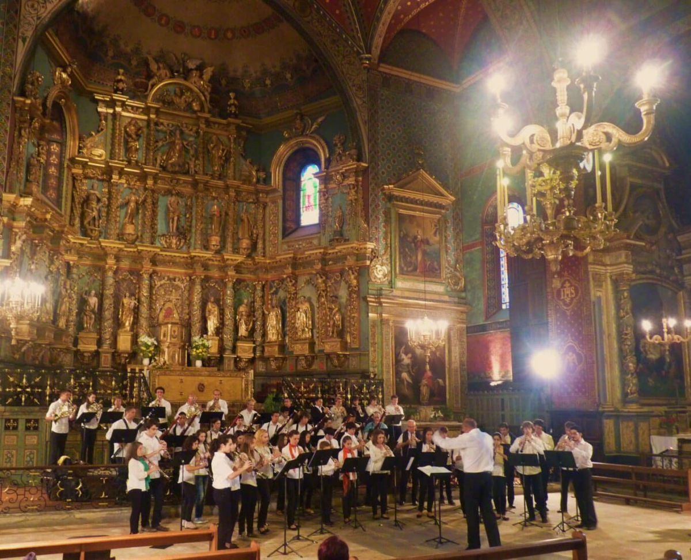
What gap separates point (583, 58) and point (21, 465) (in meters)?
13.3

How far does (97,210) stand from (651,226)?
16.1m

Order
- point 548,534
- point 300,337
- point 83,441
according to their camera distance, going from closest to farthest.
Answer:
1. point 548,534
2. point 83,441
3. point 300,337

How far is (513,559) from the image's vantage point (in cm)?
802

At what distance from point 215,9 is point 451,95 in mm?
8571

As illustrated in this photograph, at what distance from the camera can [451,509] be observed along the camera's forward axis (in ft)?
42.5

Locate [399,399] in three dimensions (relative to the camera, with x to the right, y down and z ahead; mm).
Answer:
(1633, 3585, 20125)

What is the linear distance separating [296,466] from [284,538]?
1.17 m

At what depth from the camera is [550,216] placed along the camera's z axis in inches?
376

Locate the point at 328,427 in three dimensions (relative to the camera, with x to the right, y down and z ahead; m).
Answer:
(-0.34, 2.97, 13.51)

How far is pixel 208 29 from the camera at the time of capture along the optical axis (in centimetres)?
2298

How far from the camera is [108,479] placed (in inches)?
479

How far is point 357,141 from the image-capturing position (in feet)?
69.2

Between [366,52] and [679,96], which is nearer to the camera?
[679,96]

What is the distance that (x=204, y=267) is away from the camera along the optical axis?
73.3 feet

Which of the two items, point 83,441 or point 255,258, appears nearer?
point 83,441

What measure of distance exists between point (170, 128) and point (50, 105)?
4.79 metres

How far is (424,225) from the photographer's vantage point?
2178 centimetres

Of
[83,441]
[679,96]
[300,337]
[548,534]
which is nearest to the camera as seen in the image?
[548,534]

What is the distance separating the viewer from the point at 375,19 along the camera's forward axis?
2119 centimetres

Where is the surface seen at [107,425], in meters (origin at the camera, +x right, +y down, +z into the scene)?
(-5.09, 3.11, 14.37)

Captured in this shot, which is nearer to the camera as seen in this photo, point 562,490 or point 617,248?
point 562,490

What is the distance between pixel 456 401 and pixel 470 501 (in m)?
12.0
